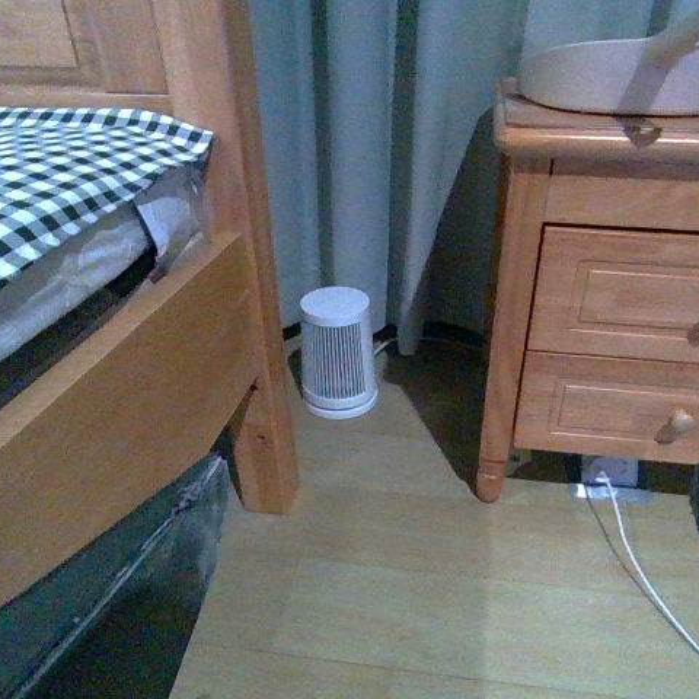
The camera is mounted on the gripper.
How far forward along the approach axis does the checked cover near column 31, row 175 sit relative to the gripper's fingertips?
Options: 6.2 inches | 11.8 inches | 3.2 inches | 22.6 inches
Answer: 11.8 inches
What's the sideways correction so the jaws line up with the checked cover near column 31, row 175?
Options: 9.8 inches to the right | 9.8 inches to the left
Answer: 9.8 inches to the left
